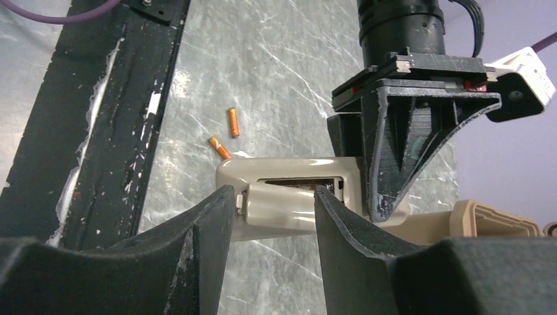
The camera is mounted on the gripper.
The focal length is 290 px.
Prompt: What's the distance from my viewpoint to the spot at column 325, row 132 in centimetres? Answer in a sentence.
Response: In camera coordinates, the spot at column 325, row 132 has a depth of 51.3 cm.

Prompt: What's the range from the camera to the spot at column 228, row 294 in centimetres? Answer in a sentence.
Response: Along the camera's viewing axis, the spot at column 228, row 294 is 36.5 cm out.

Prompt: camera to the spot at column 446, row 87 distance pls
(Unit: centimetres) Answer in a sentence.
Response: The scene depth at the spot at column 446, row 87 is 19.0 cm.

Prompt: How far away does the spot at column 268, row 130 sit from the point where this was shot in centimetres? Answer in a sentence.
Response: From where the picture was taken, the spot at column 268, row 130 is about 45.1 cm away.

Prompt: The spot at column 454, row 44 closer than the spot at column 350, row 54?
Response: no

